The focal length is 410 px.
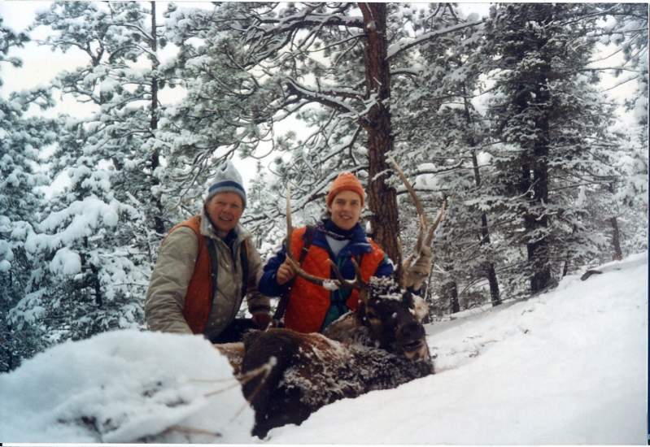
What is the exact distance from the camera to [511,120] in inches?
155

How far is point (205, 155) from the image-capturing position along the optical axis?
15.0 feet

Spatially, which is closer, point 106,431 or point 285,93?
point 106,431

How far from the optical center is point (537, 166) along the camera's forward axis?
4043 millimetres

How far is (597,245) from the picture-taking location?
3.65 m

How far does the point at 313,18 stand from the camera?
4457mm

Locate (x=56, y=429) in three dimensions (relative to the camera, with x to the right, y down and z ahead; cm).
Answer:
(-77, 59, 117)

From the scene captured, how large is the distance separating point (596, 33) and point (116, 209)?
11.8 feet

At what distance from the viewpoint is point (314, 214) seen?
4.91 m

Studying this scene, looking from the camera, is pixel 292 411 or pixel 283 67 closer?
pixel 292 411

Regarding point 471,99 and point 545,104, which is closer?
point 545,104

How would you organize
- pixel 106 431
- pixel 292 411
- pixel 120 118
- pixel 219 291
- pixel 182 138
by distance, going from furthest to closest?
pixel 182 138 > pixel 120 118 > pixel 219 291 > pixel 292 411 > pixel 106 431

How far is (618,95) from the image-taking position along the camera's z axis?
251 centimetres

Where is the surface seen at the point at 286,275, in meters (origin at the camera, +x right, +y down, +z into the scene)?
(-0.24, 0.33, 2.58)

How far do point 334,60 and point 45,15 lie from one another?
11.1 feet

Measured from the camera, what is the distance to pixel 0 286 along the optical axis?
2.21 metres

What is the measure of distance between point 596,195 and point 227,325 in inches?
126

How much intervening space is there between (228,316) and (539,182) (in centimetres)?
336

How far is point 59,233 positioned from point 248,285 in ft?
3.90

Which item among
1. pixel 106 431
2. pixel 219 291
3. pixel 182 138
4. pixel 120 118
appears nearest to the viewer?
pixel 106 431

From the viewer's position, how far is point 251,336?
2.18 meters

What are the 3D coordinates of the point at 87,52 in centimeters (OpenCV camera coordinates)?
(-182, -131, 311)

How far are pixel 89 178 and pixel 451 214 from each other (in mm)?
4116
